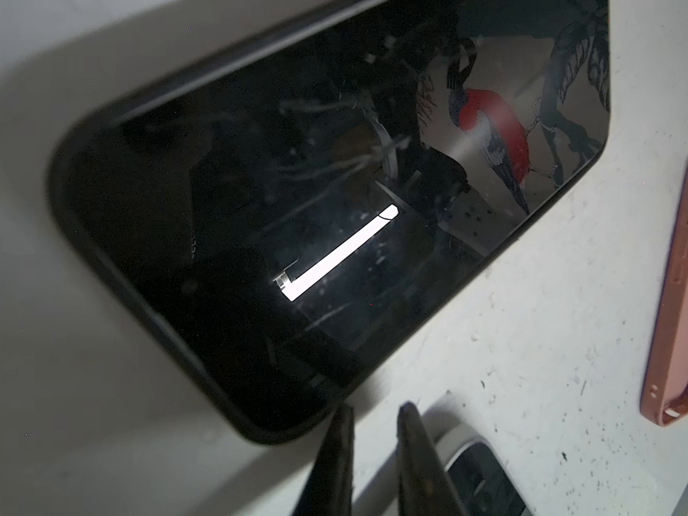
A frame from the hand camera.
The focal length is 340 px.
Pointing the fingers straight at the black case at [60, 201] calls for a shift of 50 mm to the left and 66 mm up.
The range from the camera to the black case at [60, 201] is 56 mm.
